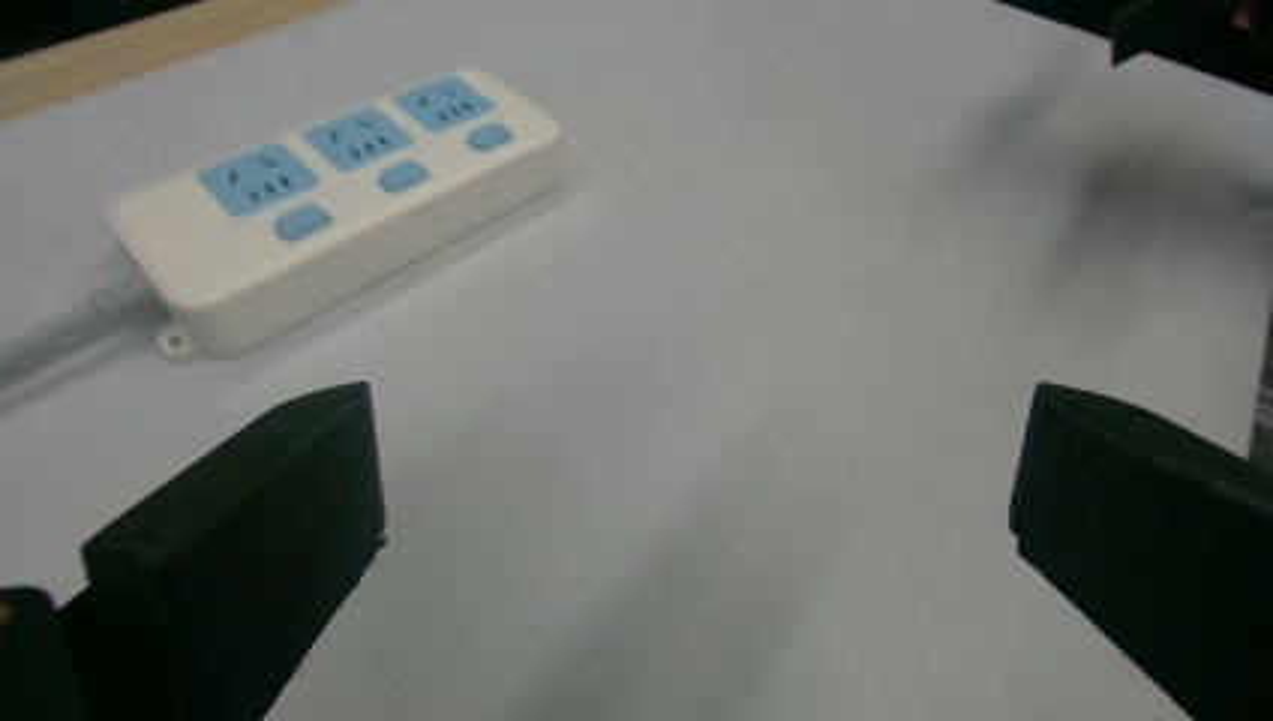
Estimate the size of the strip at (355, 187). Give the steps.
True size: about 16.4 cm
Endpoints: (156, 287), (527, 102)
Size in pixels = sqrt((527 - 156)^2 + (287 - 102)^2) = 415 px
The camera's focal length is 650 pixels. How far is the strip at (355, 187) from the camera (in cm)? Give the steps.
Distance = focal length * true size / size in pixels = 650 * 16.4 / 415 = 25.7 cm
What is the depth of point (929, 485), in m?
0.230
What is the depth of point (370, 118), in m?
0.275
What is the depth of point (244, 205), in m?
0.238
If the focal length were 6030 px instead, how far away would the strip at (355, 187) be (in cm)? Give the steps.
Distance = focal length * true size / size in pixels = 6030 * 16.4 / 415 = 238.3 cm
